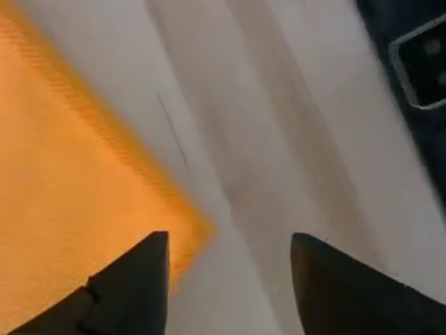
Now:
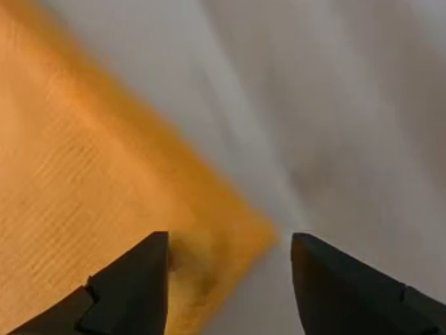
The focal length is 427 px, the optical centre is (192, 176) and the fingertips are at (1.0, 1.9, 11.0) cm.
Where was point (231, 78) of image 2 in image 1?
[185, 110]
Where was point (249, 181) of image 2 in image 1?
[198, 192]
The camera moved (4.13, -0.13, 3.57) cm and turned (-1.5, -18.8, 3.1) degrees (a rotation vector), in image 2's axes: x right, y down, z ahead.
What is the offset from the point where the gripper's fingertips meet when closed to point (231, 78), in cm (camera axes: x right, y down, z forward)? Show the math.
In image 1: (185, 110)
Lens distortion: small
Corrected for the turn = (185, 110) rotated by (1.5, 18.8, -3.1) degrees = (326, 91)
Parallax in x = 326 - 231 = 95 px
Pixels from centre = 326 - 192 = 134 px
Depth = (focal length × move right - pixels from centre × move ahead) / parallax = (427 × 4.13 - 134 × 3.57) / 95 = (1763.51 - 478.38) / 95 = 1285.13 / 95 = 13.5 cm
Right of the camera = (x - centre x) × depth / focal length = (231 - 192) × 13.5 / 427 = 1.2 cm
Down from the camera = (y - centre y) × depth / focal length = (78 - 176) × 13.5 / 427 = -3.1 cm
From the fingertips = (right, down, depth) - fingertips = (1.2, -3.1, 13.5) - (1.0, 1.9, 11.0) = (0.2, -5.0, 2.5) cm
Would closing now pinch that exact spot? no
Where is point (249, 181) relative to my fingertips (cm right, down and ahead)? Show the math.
In image 1: (198, 192)
Lens distortion: small
Corrected for the turn = (198, 192) rotated by (1.5, 18.8, -3.1) degrees = (345, 177)
Parallax in x = 345 - 249 = 96 px
Pixels from centre = 345 - 192 = 153 px
Depth = (focal length × move right - pixels from centre × move ahead) / parallax = (427 × 4.13 - 153 × 3.57) / 96 = (1763.51 - 546.21) / 96 = 1217.3 / 96 = 12.7 cm
Right of the camera = (x - centre x) × depth / focal length = (249 - 192) × 12.7 / 427 = 1.7 cm
Down from the camera = (y - centre y) × depth / focal length = (181 - 176) × 12.7 / 427 = 0.1 cm
From the fingertips = (right, down, depth) - fingertips = (1.7, 0.1, 12.7) - (1.0, 1.9, 11.0) = (0.7, -1.8, 1.7) cm
Would closing now pinch that exact spot? no
